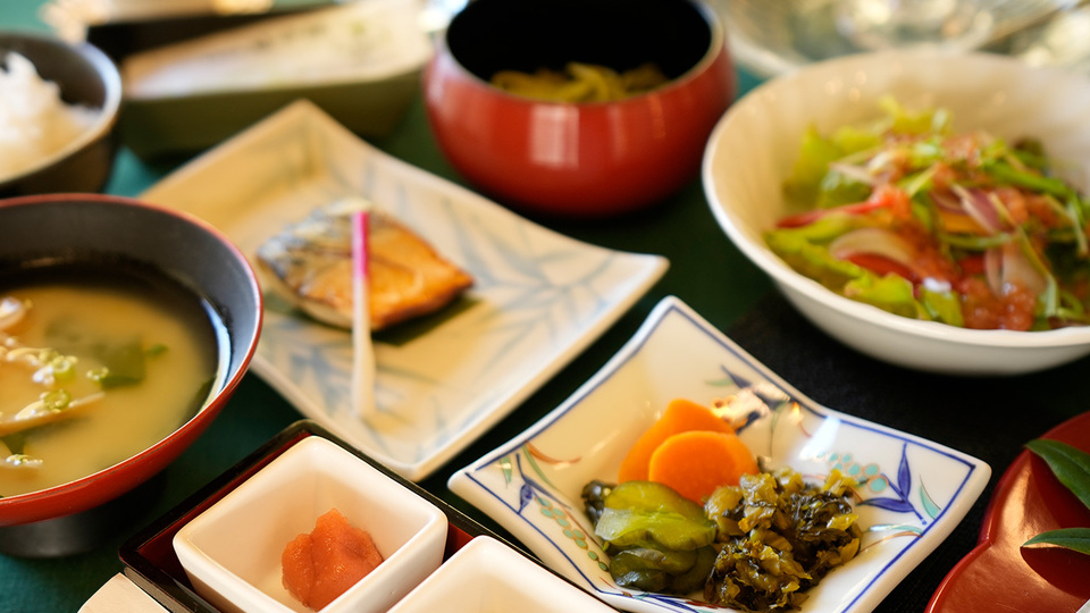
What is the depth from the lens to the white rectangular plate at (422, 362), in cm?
61.5
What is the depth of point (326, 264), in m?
0.61
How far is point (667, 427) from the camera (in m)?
0.54
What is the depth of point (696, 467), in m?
0.52
